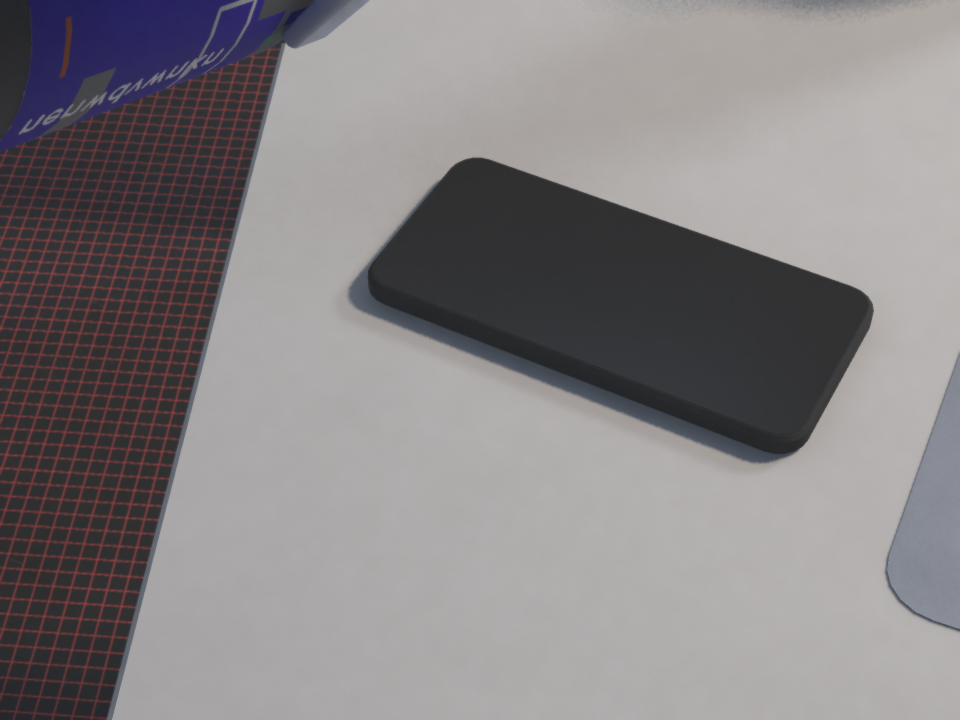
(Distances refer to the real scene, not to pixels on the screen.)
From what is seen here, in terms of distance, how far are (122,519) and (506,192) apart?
74.5 cm

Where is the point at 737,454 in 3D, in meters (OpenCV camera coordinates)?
(0.078, 0.029, 0.564)

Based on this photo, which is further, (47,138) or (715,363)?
(47,138)

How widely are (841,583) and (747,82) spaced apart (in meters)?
0.23

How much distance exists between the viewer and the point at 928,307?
60.6 centimetres

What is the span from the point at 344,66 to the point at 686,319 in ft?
0.60

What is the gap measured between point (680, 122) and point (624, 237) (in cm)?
7.3

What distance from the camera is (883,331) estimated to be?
0.60m

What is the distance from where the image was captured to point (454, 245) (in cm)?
61.5

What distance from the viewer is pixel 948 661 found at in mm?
513

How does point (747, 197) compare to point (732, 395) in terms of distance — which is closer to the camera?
point (732, 395)

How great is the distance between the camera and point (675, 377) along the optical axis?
1.884ft

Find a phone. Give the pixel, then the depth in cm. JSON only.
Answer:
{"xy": [626, 302], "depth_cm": 59.6}

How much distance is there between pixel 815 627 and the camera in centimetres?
52.1

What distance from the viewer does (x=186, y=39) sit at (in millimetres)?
312

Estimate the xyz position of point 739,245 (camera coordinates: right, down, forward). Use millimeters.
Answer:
(87, -38, 626)

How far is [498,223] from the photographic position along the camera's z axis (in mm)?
622

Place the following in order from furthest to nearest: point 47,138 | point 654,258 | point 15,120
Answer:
point 47,138 > point 654,258 > point 15,120
